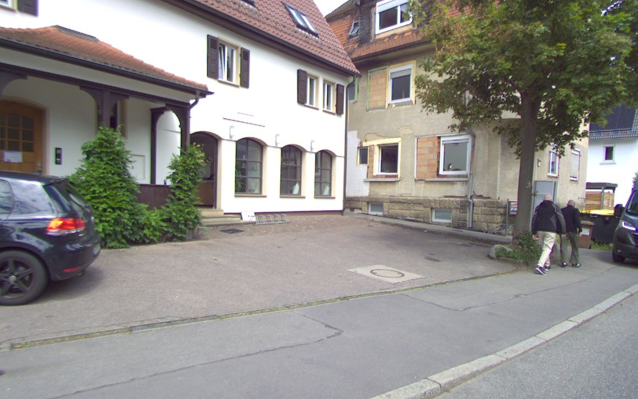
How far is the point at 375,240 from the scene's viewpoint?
11.7 meters

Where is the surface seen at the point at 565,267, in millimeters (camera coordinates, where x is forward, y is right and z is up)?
(9811, 5758, -1526)

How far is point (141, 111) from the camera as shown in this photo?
34.1ft

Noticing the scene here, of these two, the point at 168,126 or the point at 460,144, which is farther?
the point at 460,144

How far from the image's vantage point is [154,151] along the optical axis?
34.8 ft

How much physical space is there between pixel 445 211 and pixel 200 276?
13450mm

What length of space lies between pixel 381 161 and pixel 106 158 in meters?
14.2

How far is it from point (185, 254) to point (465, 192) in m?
12.5

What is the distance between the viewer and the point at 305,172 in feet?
50.9

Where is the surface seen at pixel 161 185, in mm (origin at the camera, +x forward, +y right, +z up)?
(9209, -3512, 304)

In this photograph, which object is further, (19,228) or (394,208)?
(394,208)

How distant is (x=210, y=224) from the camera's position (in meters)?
11.2

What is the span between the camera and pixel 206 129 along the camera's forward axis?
11.9m

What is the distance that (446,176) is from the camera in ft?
57.6

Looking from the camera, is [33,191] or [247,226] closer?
[33,191]

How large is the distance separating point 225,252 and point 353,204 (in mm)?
13074

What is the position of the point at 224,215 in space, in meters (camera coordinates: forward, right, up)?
(11.92, -2.73, -0.46)

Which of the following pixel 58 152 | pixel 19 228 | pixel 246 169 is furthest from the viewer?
pixel 246 169

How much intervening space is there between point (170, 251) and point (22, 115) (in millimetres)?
4198

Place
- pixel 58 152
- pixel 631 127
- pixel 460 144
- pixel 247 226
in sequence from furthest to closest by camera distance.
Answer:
pixel 631 127, pixel 460 144, pixel 247 226, pixel 58 152

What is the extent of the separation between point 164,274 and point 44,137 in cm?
481

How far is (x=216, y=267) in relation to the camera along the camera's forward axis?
23.7 feet

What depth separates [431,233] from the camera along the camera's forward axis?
13947 mm
